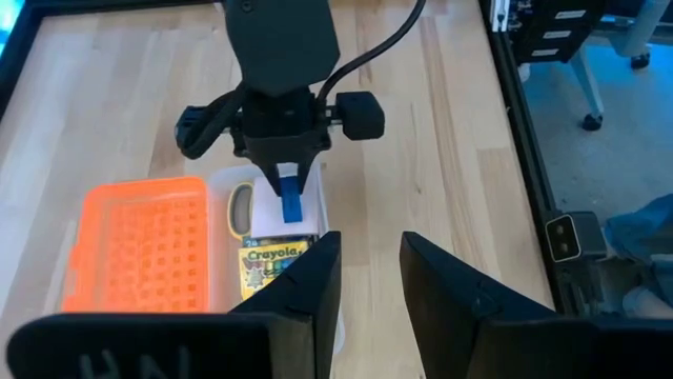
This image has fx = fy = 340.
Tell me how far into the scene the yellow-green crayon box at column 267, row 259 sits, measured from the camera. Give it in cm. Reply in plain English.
The yellow-green crayon box sits 34.8 cm from the camera.
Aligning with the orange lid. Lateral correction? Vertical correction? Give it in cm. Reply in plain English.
The alignment correction needed for the orange lid in the gripper's own frame is 24.1 cm left and 14.3 cm down.
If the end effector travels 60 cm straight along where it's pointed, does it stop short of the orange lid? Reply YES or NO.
NO
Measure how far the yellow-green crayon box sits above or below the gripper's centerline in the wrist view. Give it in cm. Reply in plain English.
Viewed through the wrist-mounted camera, the yellow-green crayon box is displaced vertically from the gripper's boresight by 12.7 cm down.
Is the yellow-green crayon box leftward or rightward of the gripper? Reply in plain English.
The lateral correction needed for the yellow-green crayon box is to the left.
